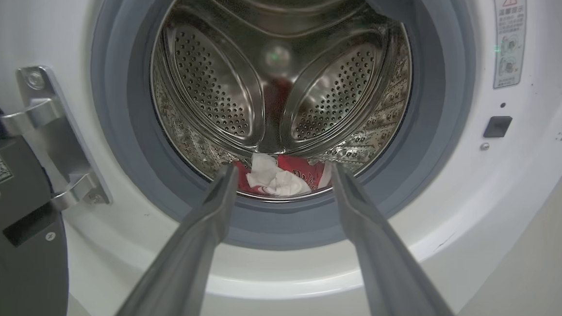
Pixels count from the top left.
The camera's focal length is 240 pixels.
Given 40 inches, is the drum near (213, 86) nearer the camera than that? yep
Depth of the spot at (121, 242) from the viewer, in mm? 293 millimetres
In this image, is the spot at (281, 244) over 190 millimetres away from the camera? yep
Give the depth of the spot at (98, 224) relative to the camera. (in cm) 27.6 centimetres
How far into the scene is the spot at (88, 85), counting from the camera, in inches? 7.9 inches
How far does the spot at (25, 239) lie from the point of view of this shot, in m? 0.191 metres
